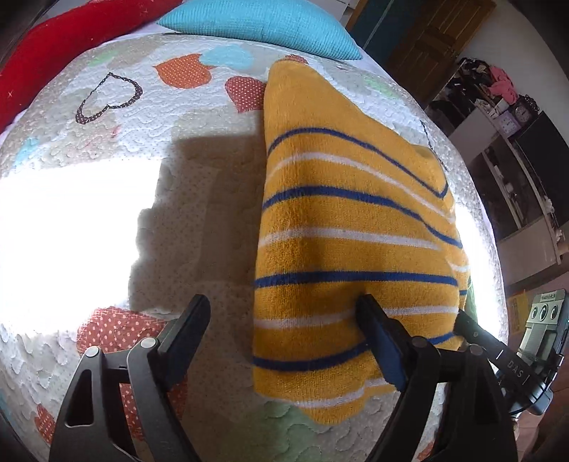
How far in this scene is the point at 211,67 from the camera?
23.9cm

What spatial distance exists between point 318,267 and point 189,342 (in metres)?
0.07

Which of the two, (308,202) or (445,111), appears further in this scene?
(445,111)

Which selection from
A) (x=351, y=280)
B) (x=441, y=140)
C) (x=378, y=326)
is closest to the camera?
(x=378, y=326)

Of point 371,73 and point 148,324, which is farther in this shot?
point 371,73

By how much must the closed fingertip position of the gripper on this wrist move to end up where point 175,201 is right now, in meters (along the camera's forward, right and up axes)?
(0.017, -0.080, 0.062)

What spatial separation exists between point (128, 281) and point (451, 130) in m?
2.26

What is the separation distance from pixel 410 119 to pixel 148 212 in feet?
1.44

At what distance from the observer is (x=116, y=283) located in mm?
113

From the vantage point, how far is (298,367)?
0.295 ft

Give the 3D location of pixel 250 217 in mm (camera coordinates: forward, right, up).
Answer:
(159, -23, 15)

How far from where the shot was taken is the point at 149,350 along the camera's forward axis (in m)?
0.06

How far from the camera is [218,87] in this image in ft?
0.73

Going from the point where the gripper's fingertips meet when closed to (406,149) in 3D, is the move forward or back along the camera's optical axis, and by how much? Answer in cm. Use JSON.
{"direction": "forward", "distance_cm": 4.1}

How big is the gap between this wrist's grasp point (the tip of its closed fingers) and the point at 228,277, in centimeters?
3.7

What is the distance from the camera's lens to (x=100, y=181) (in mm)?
136

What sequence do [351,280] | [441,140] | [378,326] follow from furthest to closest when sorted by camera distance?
1. [441,140]
2. [351,280]
3. [378,326]

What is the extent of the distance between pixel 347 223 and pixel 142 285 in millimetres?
132

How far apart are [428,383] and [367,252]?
76 millimetres

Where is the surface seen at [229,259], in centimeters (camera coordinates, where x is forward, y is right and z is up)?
(14.3, -3.5, -1.4)

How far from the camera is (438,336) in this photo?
11.2 centimetres

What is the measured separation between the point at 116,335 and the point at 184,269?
68 millimetres

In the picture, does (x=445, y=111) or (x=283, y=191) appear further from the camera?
(x=445, y=111)

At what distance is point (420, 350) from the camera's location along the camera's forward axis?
2.46 inches

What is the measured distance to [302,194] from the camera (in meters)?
0.11

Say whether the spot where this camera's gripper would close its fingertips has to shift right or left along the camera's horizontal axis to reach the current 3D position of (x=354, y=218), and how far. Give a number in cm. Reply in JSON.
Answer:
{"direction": "right", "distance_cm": 4.0}

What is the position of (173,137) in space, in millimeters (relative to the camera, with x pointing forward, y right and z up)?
(172, -103, 95)
